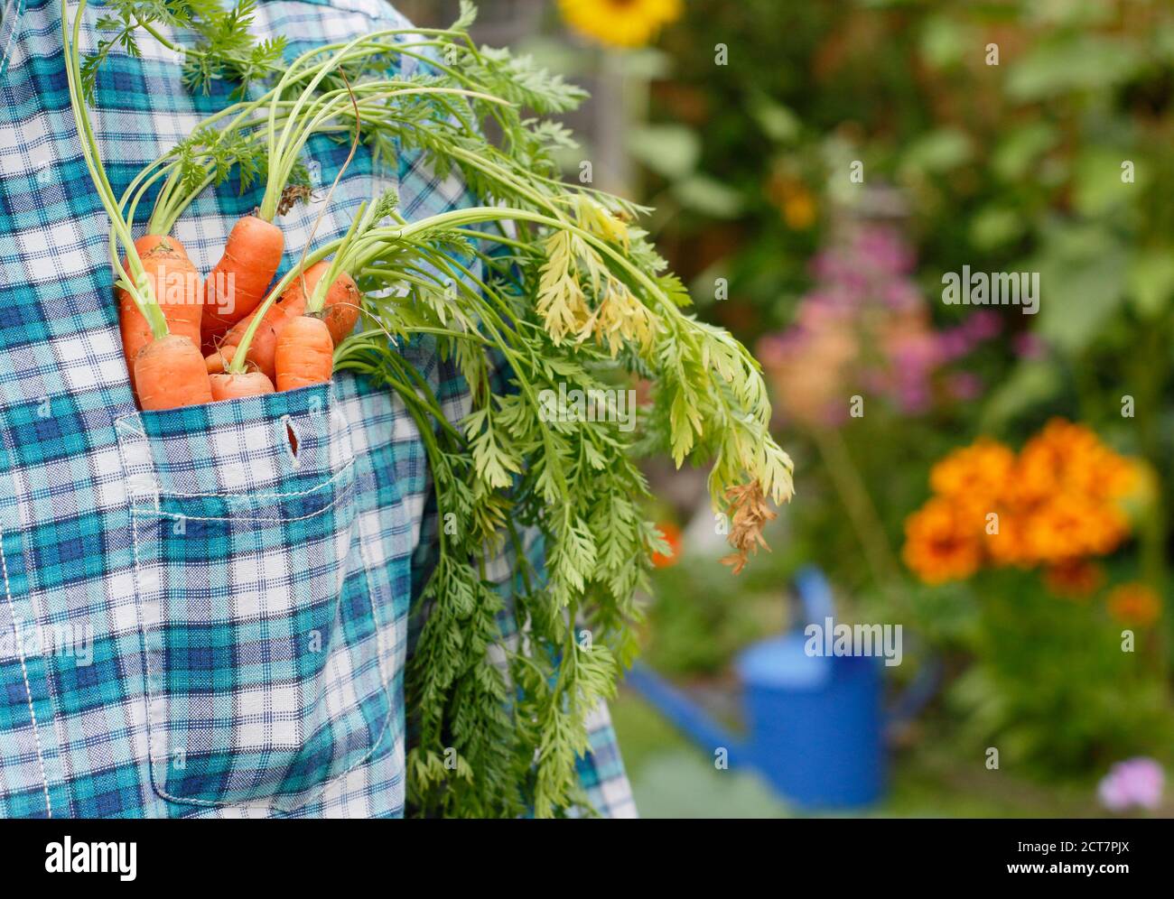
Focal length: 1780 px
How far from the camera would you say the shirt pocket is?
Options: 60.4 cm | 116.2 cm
60.4 cm
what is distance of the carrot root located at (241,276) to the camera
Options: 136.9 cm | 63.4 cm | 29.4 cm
63.4 cm
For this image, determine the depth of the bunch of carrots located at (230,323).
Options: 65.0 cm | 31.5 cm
65.0 cm
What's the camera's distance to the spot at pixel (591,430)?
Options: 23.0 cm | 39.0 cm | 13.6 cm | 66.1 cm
66.1 cm
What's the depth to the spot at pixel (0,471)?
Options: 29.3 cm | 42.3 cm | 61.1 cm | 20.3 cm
61.1 cm
